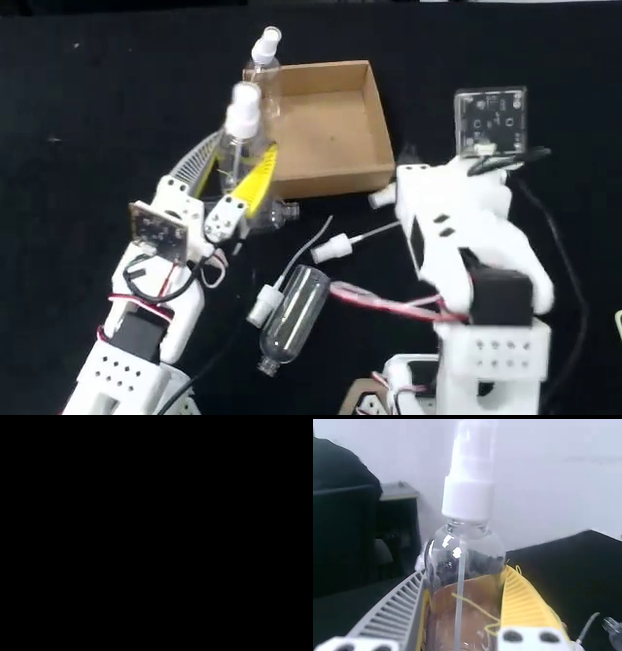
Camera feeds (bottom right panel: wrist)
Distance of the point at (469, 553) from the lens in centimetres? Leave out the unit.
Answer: 10.1
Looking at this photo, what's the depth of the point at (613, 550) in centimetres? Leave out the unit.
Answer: 59.5
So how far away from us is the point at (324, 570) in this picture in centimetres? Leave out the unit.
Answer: 55.8
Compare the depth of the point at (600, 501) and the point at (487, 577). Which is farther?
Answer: point at (600, 501)
